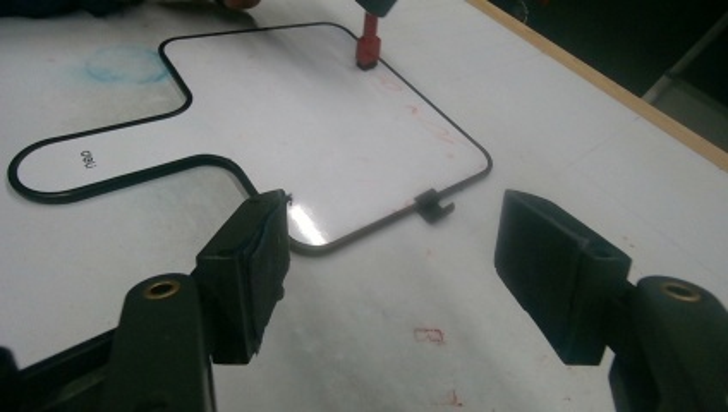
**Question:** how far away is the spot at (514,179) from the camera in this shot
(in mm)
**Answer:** 258 mm.

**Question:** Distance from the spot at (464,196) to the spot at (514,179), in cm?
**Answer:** 4.9 cm.

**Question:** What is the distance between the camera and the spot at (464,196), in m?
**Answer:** 0.234 m.

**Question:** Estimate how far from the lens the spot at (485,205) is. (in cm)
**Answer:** 23.4 cm.

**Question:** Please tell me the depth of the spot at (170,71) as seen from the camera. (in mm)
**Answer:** 242 mm.

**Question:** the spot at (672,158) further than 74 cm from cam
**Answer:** No.

